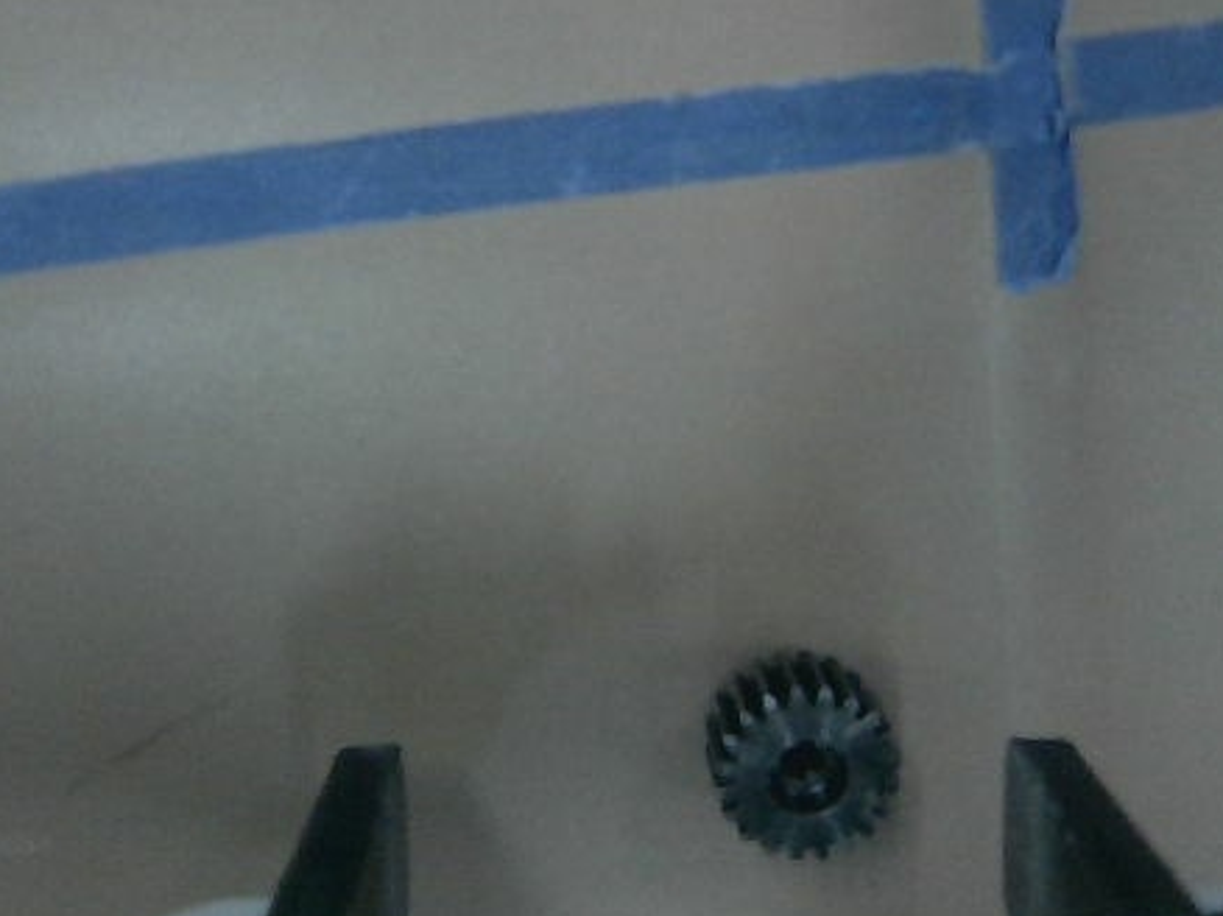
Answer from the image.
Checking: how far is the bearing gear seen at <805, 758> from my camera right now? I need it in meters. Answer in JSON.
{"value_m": 0.155}
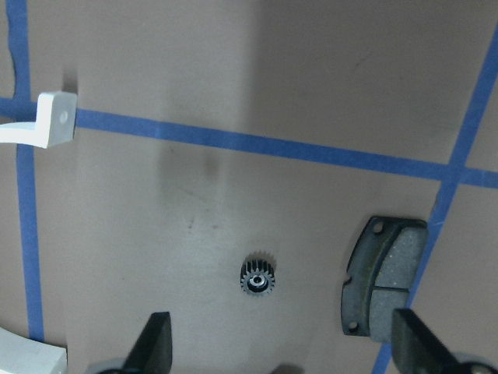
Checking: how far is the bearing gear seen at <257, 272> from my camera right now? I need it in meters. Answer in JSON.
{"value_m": 0.219}
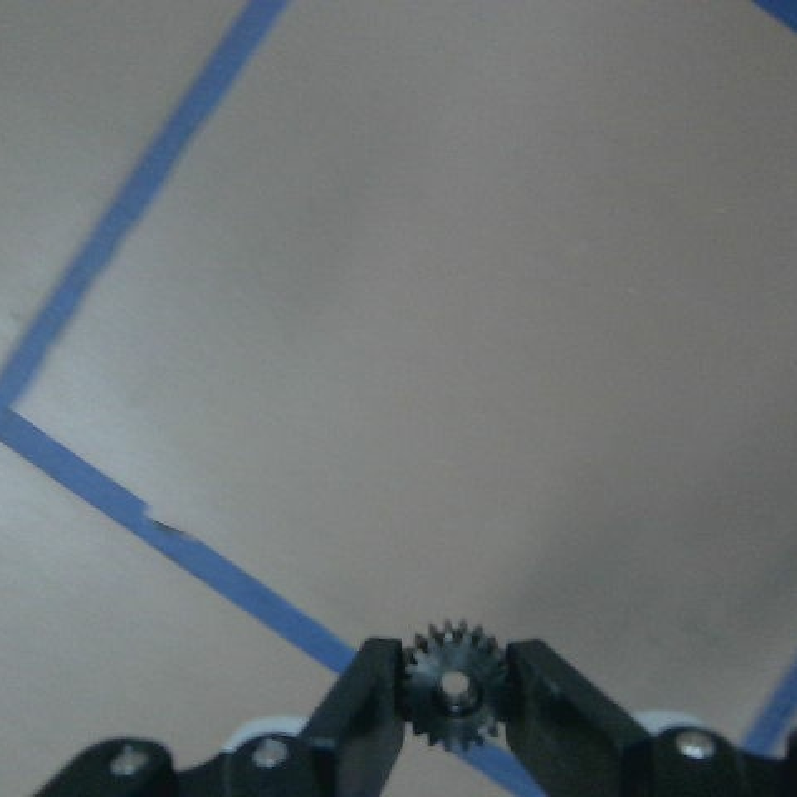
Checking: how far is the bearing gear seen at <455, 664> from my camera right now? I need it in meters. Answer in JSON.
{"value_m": 0.138}
